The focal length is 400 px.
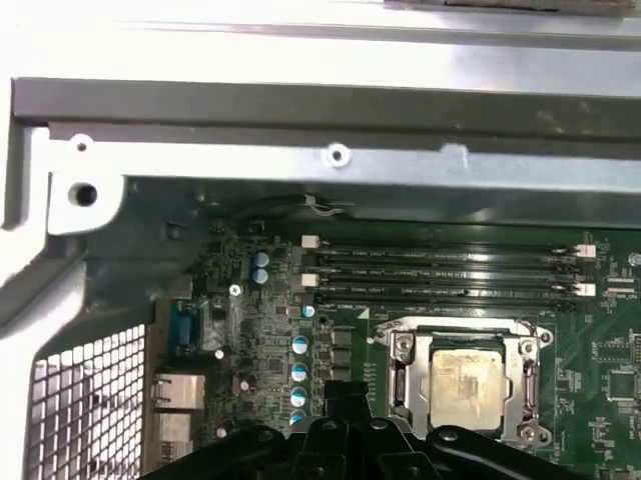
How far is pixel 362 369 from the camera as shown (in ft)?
0.73

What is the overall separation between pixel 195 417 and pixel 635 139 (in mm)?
209

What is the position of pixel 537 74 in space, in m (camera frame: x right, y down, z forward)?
(0.143, -0.111, 0.257)

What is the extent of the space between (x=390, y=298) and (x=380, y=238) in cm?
3.4

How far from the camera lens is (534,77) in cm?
25.7

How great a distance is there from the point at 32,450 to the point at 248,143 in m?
0.11

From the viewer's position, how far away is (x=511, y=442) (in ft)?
0.71

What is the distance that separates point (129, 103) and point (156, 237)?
0.06 m

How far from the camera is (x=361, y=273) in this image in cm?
22.3

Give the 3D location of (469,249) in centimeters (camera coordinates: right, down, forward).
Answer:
(8.5, 0.3, 22.4)

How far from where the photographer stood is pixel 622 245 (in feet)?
0.74

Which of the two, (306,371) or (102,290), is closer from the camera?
(102,290)

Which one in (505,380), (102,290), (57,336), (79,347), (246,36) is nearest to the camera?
(57,336)

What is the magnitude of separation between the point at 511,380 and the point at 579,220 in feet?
0.31

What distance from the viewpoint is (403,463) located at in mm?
92

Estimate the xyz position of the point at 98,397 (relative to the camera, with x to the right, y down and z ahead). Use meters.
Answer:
(-0.082, 0.057, 0.147)

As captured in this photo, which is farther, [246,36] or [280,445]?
[246,36]

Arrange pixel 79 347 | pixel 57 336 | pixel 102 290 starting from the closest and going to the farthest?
pixel 57 336 → pixel 102 290 → pixel 79 347

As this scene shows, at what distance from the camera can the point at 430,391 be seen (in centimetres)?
21.6

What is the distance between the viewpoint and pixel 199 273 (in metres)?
0.22

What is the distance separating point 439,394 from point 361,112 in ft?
0.61

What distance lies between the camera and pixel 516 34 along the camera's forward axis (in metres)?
0.26

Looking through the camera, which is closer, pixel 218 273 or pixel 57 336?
pixel 57 336
